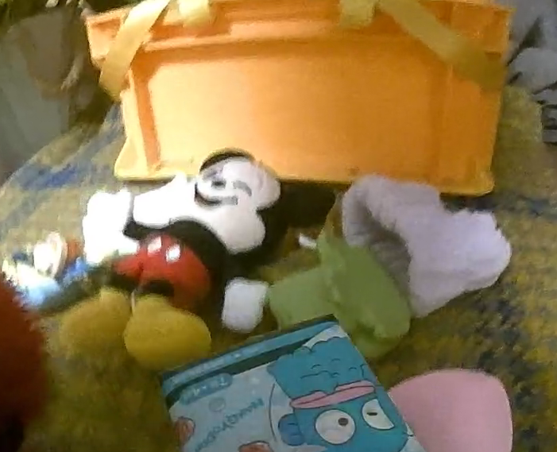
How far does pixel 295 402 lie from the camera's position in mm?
104

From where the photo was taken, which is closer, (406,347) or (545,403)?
(545,403)

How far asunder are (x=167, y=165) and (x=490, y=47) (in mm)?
246

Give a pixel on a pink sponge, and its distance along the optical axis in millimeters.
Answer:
(464, 419), 144 millimeters

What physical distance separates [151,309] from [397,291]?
0.109m

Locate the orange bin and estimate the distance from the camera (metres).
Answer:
(314, 85), 0.318 metres

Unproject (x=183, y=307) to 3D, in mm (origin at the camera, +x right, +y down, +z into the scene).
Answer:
(-42, 35, 213)

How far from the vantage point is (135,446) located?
174 mm

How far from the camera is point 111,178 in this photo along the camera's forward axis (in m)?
0.407

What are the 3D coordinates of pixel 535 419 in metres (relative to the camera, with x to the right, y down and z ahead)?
(0.105, 0.074, 0.168)

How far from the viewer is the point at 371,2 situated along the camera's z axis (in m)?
0.262

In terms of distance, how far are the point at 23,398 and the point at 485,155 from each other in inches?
12.54

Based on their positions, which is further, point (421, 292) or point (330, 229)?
point (330, 229)

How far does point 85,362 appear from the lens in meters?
0.216

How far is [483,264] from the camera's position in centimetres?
21.1

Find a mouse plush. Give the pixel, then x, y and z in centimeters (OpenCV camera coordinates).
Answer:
[195, 242], at (-4.0, 0.7, 23.6)

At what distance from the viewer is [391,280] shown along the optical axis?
0.219m

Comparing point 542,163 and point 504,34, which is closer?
point 504,34

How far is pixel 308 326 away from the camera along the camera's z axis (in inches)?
4.85

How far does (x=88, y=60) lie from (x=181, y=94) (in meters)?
0.214
